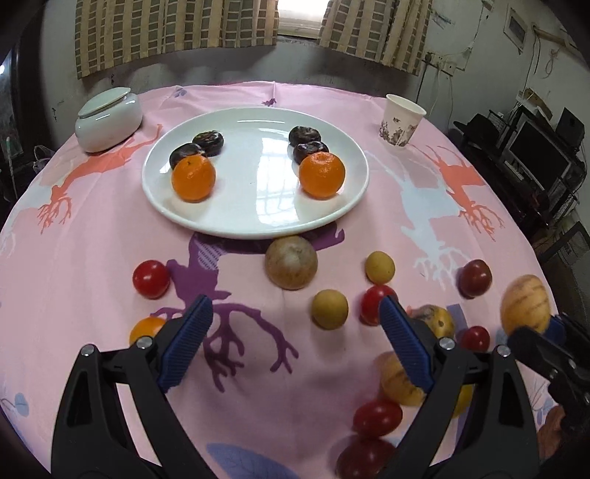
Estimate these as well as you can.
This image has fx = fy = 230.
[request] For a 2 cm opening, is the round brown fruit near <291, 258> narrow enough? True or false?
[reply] False
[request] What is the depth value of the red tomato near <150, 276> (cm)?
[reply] 14.0 cm
